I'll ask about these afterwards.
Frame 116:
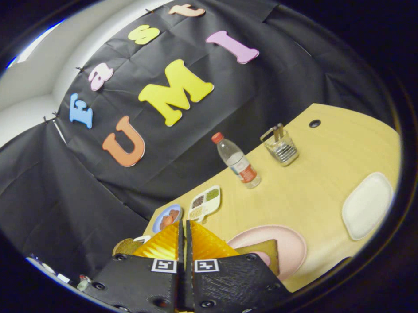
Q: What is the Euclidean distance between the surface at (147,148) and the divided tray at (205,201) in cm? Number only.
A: 50.8
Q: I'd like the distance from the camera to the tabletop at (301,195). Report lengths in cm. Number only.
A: 30.2
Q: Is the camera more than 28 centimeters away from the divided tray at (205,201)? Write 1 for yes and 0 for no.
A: 1
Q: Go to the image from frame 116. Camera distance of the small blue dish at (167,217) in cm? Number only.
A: 62.4
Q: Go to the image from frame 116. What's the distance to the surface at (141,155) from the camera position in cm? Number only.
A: 81.1
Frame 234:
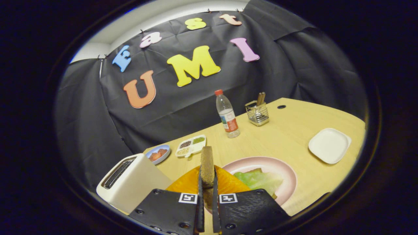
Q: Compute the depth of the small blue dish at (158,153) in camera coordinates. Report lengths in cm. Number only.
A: 50.2
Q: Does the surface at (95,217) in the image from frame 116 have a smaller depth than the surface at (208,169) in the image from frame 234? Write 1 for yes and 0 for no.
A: 0
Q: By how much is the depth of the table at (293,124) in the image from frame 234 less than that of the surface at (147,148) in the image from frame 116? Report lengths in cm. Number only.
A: 45.2
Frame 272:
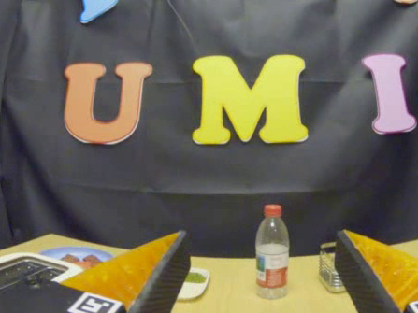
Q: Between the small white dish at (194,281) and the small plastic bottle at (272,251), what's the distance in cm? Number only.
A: 20.9
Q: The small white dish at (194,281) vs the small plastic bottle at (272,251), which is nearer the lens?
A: small plastic bottle
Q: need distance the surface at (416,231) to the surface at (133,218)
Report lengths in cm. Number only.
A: 93.6
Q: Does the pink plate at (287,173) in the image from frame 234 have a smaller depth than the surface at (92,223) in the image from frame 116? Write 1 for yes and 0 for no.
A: 1
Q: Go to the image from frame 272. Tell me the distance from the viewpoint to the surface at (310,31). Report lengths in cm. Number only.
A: 89.2
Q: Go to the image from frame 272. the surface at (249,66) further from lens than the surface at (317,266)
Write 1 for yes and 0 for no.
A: 1
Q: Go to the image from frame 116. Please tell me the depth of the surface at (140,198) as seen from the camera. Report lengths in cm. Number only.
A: 92.1
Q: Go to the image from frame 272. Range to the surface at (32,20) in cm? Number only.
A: 90.3
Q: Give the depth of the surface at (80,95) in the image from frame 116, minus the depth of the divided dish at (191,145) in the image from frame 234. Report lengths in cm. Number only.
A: 14.5
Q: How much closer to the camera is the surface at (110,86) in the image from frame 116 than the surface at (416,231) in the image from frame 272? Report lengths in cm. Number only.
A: 19.7
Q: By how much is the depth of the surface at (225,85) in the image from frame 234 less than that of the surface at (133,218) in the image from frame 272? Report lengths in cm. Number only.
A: 16.1
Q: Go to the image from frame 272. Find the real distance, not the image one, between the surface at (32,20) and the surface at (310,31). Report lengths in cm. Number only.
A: 106.7
